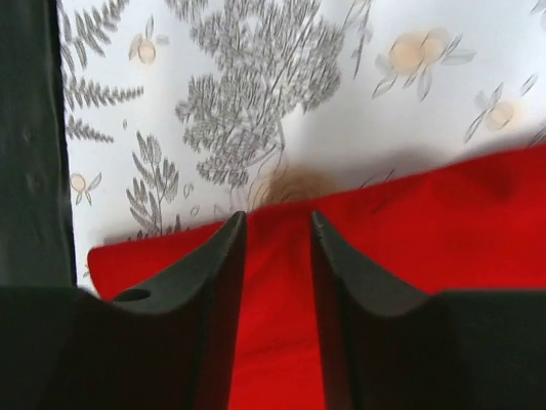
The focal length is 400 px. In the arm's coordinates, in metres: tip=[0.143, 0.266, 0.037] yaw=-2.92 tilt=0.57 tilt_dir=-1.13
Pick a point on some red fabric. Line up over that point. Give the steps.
Red fabric: at (509, 219)
Where the gripper would land: (286, 193)
Offset right in the picture ≈ 0.085 m
Offset up in the picture ≈ 0.000 m
Picture right, in the arm's axes = (cos(yaw), sin(yaw)) = (cos(-2.92), sin(-2.92)) = (-0.976, -0.220)
Picture up, in the arm's axes = (-sin(yaw), cos(yaw)) = (0.220, -0.976)
Move = offset right × picture right + offset up × picture up = 0.085 × (-0.976, -0.220) + 0.000 × (0.220, -0.976) = (-0.083, -0.019) m
Goal = tip + move = (0.143, 0.266) + (-0.083, -0.019) = (0.060, 0.247) m
Distance to move = √((-0.083)² + (-0.019)²) = 0.085 m
Already lined up (within 0.02 m)? 0.085 ≥ 0.02, so no
